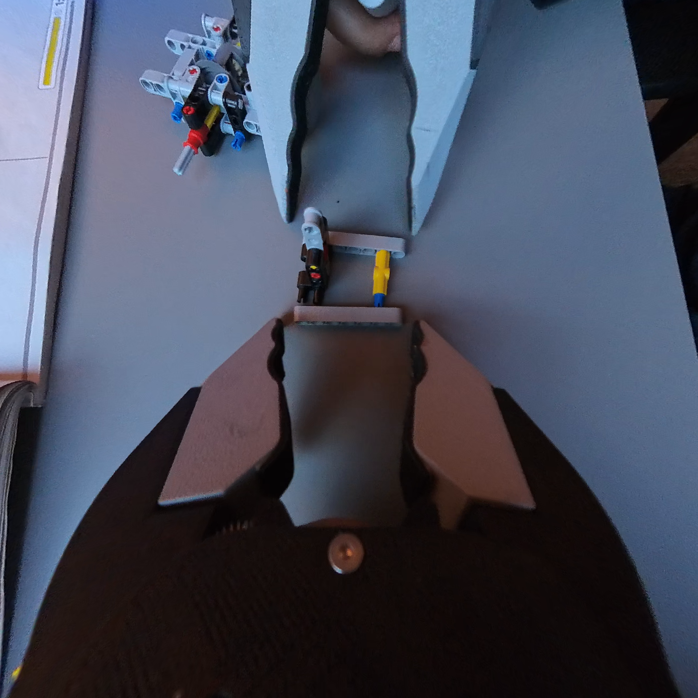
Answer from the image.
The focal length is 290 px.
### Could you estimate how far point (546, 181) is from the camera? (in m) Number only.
0.170

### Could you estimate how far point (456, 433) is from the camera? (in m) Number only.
0.076

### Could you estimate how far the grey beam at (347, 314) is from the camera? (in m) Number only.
0.147

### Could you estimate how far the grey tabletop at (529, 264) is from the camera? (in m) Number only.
0.161

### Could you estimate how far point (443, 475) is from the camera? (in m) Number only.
0.066

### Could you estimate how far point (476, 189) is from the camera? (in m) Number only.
0.170

